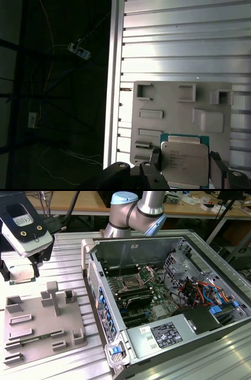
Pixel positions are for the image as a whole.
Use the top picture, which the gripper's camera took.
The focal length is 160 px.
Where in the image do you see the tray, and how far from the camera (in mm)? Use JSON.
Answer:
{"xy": [176, 106], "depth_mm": 355}

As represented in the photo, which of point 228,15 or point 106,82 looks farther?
point 106,82

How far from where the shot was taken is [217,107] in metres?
0.33

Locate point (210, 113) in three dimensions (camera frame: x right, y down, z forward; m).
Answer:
(0.120, 0.022, 0.217)

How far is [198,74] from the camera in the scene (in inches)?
13.97

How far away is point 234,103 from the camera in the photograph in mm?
329

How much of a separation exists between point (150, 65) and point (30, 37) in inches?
55.99

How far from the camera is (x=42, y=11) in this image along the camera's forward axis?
1.35 metres

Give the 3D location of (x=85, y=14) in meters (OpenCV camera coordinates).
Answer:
(-0.313, -0.664, 1.237)

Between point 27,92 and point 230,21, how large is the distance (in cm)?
152.0

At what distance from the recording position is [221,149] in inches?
12.97

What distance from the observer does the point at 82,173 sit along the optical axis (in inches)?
46.99

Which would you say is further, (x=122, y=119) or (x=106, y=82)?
(x=106, y=82)

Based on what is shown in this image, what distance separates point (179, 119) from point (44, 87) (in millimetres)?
1280

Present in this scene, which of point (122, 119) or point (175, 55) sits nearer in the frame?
point (175, 55)

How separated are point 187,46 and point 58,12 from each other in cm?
132.7

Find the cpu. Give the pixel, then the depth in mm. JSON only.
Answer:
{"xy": [184, 161], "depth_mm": 145}

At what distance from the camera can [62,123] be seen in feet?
4.15

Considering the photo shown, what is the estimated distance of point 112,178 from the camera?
3.91 inches
